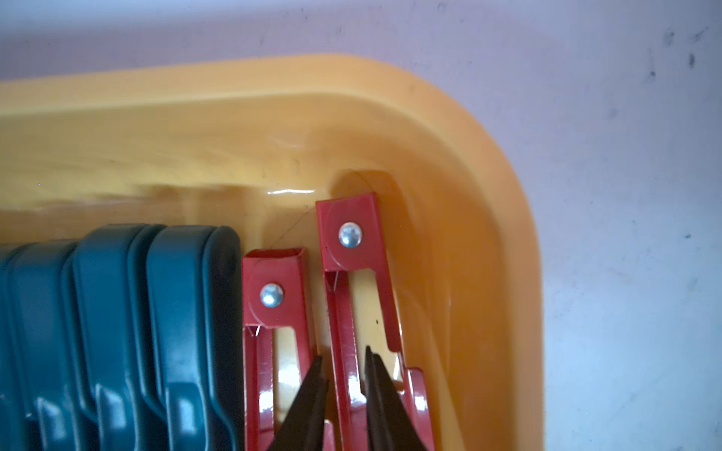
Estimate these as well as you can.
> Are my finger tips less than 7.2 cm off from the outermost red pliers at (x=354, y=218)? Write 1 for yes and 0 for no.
1
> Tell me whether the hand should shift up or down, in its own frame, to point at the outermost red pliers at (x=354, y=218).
up
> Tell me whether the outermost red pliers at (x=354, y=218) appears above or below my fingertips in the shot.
above
